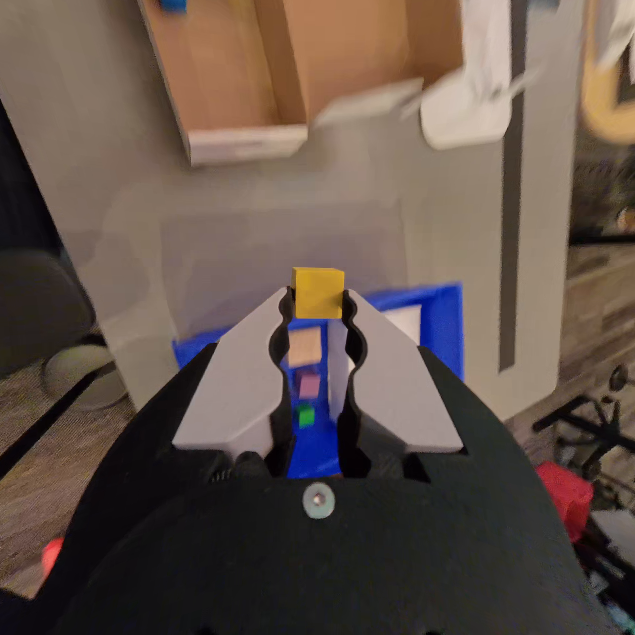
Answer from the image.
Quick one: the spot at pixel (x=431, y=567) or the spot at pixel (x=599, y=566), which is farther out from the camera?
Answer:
the spot at pixel (x=599, y=566)
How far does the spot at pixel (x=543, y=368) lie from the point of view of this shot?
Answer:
approximately 570 millimeters
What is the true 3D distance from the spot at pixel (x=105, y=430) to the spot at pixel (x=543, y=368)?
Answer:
approximately 1271 millimeters
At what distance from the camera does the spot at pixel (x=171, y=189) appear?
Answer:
approximately 259 millimeters
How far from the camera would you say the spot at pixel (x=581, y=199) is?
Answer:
approximately 1642 millimeters
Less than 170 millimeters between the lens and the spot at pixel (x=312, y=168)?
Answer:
no
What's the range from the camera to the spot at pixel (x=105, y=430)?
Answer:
approximately 896 millimeters
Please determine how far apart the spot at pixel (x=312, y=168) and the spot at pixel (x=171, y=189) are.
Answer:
approximately 151 millimeters
